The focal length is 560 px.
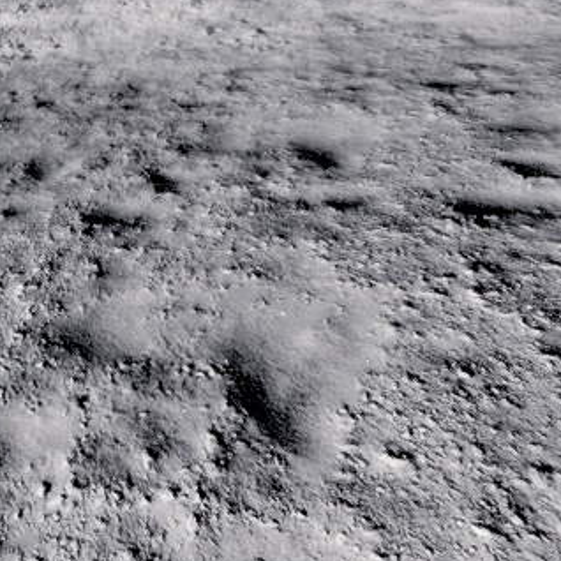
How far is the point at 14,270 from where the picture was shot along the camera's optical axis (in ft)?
18.4

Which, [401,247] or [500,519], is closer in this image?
[500,519]

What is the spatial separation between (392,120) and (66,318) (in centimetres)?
529

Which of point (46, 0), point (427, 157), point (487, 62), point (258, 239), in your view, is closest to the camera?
point (258, 239)

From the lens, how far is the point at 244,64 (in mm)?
11610

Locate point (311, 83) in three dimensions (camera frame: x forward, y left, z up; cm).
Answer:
(993, -52, 353)

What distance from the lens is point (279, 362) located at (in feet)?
13.9

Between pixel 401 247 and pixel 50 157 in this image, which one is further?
pixel 50 157

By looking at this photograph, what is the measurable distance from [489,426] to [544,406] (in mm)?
373

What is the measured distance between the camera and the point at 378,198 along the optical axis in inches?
241

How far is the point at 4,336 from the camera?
4769 mm

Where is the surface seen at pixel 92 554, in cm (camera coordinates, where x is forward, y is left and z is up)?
(318, 106, -152)

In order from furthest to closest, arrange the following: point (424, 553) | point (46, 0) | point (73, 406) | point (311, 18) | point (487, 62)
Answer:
point (46, 0), point (311, 18), point (487, 62), point (73, 406), point (424, 553)

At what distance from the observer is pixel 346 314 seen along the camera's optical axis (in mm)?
4597

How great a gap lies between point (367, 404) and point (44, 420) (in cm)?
226

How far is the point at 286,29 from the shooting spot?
13672mm

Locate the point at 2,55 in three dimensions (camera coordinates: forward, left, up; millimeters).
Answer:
(15595, 8385, 6798)

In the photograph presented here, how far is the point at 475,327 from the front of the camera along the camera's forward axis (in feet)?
14.3

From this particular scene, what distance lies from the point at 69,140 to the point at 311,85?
4299mm

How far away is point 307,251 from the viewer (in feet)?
17.7

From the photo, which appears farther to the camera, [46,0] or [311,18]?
[46,0]

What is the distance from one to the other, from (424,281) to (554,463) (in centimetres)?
177

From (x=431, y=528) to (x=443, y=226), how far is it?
120 inches
